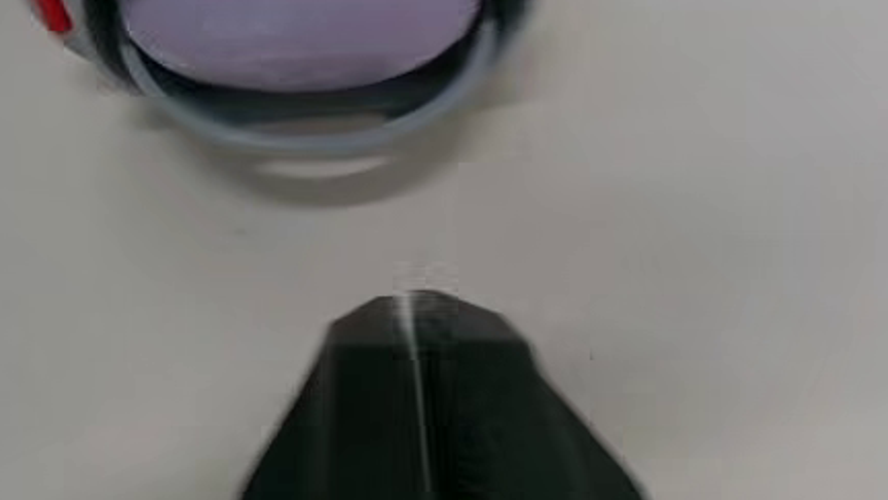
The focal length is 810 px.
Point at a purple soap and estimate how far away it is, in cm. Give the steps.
Position in the image: (292, 13)
Edge pixels: (123, 21), (480, 3)
Size in pixels = sqrt((480 - 123)**2 + (21 - 3)**2) = 357 px
Actual size ~ 4.7 cm
Distance = focal length * actual size / size in pixels = 810 * 4.7 / 357 = 10.7 cm
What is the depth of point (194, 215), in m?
0.127
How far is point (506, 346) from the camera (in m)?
0.077
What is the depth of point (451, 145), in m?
0.131
